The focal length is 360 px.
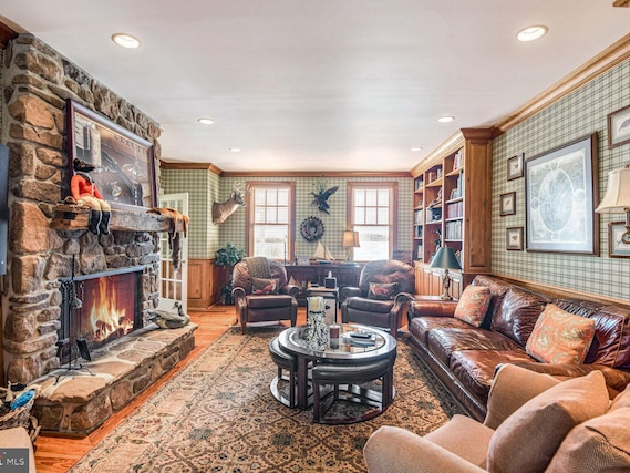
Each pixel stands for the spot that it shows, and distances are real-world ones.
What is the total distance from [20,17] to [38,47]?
0.27 metres

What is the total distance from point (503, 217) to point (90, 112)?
4179 millimetres

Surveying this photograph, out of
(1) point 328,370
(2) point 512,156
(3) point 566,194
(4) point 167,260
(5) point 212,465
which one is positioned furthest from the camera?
(4) point 167,260

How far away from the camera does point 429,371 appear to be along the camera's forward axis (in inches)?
140

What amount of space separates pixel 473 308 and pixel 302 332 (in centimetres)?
171

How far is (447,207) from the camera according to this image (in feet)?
16.8

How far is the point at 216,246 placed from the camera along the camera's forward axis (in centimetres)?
685

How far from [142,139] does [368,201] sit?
438 cm

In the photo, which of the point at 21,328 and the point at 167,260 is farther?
the point at 167,260

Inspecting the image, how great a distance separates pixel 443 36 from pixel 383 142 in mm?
2562

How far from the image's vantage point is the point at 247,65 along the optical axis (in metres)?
2.70

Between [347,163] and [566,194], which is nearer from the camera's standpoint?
[566,194]

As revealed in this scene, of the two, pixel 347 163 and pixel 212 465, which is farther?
pixel 347 163

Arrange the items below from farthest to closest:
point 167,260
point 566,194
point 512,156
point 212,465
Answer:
point 167,260, point 512,156, point 566,194, point 212,465

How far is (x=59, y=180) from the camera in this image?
8.54 ft

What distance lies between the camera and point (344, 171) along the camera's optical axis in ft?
22.6

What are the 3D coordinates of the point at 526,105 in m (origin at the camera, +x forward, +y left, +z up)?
(3.52, -2.04, 1.26)

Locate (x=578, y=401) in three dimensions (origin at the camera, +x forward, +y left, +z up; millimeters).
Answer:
(1181, -852, -534)

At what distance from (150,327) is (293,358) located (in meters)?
1.93

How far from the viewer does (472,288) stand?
3776 millimetres

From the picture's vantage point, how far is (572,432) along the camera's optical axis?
1081 millimetres

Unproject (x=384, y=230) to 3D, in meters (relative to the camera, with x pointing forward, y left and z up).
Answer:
(6.96, -1.34, 0.11)

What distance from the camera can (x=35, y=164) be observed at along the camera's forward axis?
2414 millimetres
